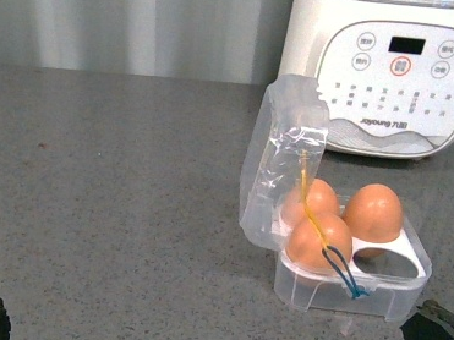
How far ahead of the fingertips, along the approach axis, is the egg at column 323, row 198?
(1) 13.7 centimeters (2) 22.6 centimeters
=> (2)
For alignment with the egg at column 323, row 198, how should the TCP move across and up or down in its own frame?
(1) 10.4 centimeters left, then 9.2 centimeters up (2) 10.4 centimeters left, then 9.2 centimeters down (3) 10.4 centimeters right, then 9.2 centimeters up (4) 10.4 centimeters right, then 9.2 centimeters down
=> (4)
